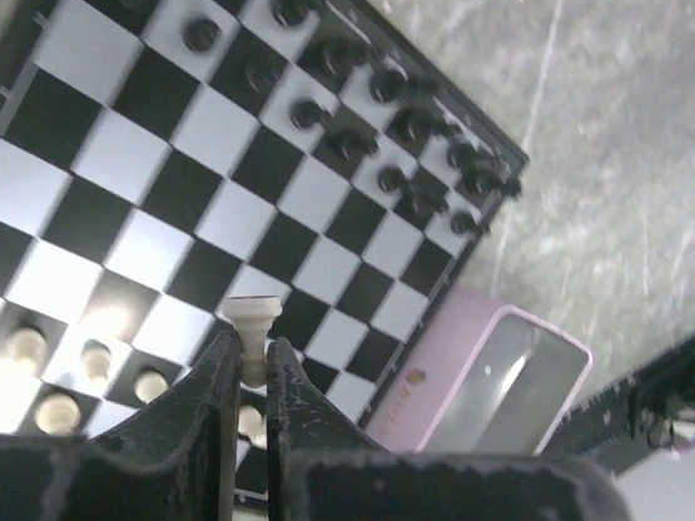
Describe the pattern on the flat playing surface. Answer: It has a checkered pattern of alternating black and white squares.
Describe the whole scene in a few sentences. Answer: A dark gripper holds a pale chess piece above a black and white chessboard, with dark pieces along one side and light pieces along another. A pink container sits beside the board on a mottled grey surface.
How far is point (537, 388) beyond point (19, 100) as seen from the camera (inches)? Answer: Around 8.6 inches
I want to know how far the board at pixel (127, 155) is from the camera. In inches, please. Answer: Around 9.1 inches
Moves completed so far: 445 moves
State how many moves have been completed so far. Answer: 445 moves
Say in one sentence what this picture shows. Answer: A gripper is holding a light-coloured chess piece over a chessboard with a game set up on it.
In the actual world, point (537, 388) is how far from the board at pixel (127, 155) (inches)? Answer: Around 13.3 inches
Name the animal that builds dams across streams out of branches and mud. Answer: The beaver builds dams out of branches and mud.
